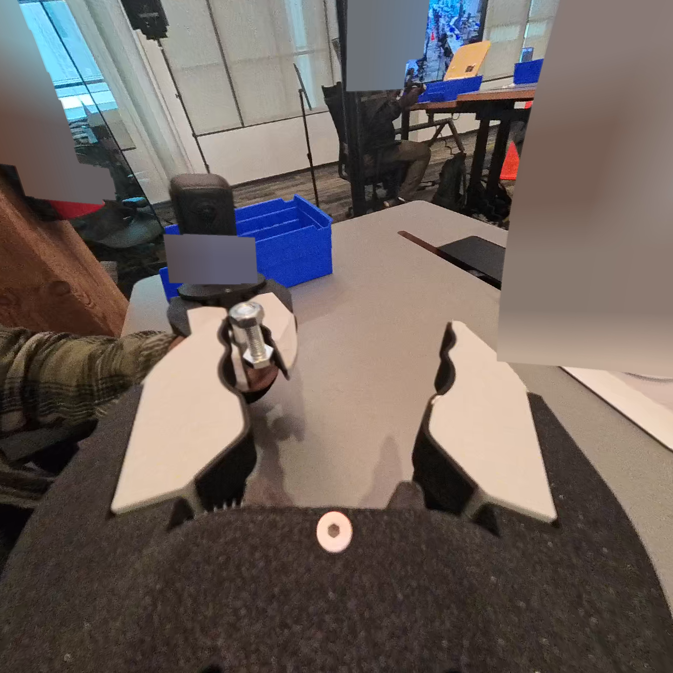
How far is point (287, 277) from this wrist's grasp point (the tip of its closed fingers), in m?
0.39

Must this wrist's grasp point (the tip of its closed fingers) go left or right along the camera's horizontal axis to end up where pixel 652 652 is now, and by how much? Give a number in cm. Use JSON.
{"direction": "right", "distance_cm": 4.6}

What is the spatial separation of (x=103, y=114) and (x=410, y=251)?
4.80 m

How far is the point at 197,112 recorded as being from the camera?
391.6 centimetres

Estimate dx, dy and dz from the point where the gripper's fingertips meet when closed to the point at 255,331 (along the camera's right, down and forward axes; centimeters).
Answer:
(-4.6, 0.7, 1.6)

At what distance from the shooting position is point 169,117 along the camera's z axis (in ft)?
12.01

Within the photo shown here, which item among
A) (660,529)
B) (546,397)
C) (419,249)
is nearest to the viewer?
(660,529)

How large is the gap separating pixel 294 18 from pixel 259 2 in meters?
0.47

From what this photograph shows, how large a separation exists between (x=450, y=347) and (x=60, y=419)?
44.0 cm

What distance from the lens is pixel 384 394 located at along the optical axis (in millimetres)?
323

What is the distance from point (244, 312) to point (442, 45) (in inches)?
198.56

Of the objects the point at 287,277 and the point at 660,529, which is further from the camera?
the point at 287,277

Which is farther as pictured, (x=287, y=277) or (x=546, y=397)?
(x=287, y=277)

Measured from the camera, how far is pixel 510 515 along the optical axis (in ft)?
0.18

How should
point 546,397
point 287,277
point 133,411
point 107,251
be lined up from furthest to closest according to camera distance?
1. point 107,251
2. point 287,277
3. point 546,397
4. point 133,411

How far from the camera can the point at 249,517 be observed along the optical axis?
0.167ft

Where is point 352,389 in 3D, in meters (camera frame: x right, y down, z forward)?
(0.018, 0.063, 0.332)

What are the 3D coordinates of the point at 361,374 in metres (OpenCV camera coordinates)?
(0.031, 0.047, 0.348)

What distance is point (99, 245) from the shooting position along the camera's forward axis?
6.219ft

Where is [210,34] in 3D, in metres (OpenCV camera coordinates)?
(-1.593, -3.833, 3.580)

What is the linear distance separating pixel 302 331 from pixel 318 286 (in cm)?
12.4

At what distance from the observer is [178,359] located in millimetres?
94

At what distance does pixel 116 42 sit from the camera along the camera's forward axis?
3.15 meters

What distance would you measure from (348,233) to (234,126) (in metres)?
4.74

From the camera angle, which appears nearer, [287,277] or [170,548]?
[170,548]

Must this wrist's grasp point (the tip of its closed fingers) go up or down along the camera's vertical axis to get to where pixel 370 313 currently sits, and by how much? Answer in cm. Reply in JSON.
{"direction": "up", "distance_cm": 2.7}

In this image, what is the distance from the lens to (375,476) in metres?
0.26
